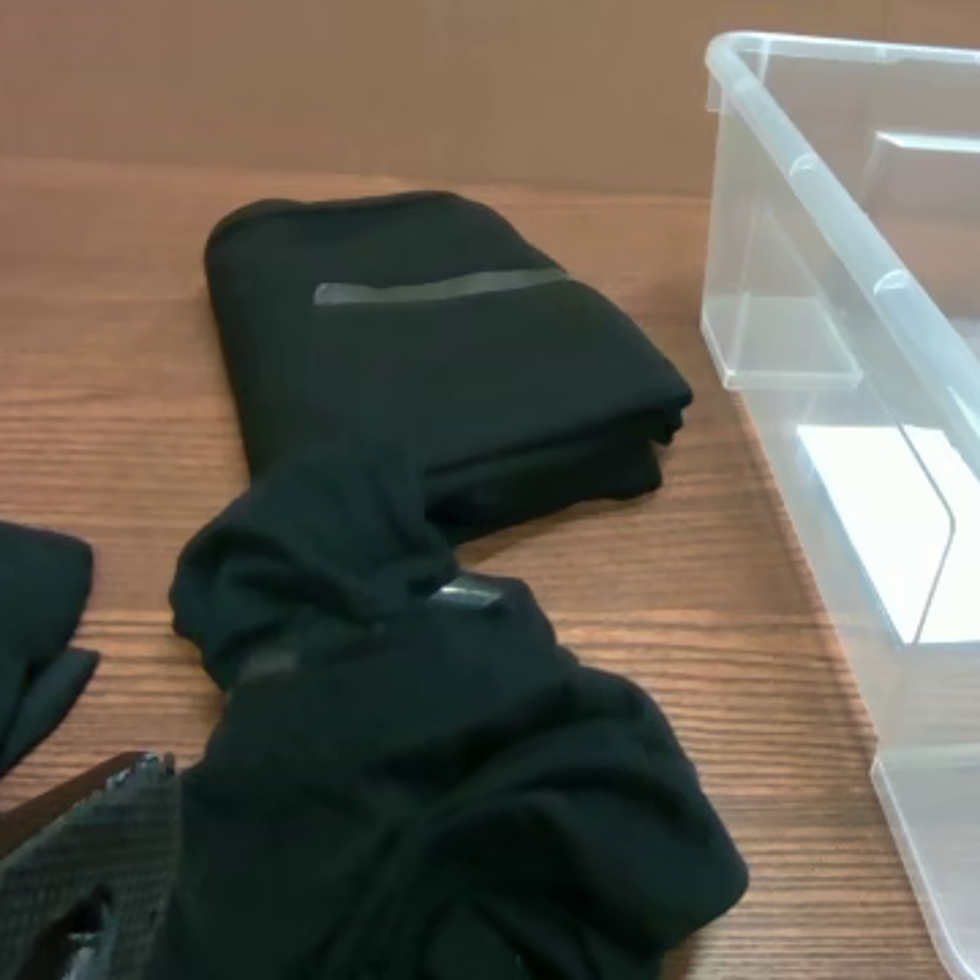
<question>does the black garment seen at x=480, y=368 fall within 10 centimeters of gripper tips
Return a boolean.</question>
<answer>false</answer>
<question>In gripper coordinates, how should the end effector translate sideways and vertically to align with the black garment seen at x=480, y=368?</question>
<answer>4.6 centimeters left, 3.2 centimeters down</answer>
